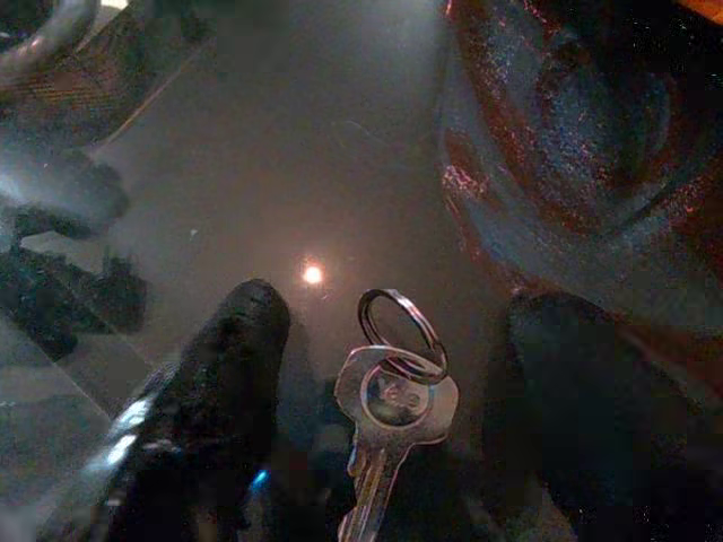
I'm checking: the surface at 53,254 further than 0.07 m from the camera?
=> yes
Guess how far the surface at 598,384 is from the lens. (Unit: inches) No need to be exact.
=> 3 in
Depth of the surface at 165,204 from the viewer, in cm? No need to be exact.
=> 13 cm
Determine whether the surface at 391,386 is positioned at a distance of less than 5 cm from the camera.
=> no
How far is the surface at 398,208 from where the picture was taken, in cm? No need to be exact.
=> 12 cm
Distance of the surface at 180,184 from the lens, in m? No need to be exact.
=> 0.13 m
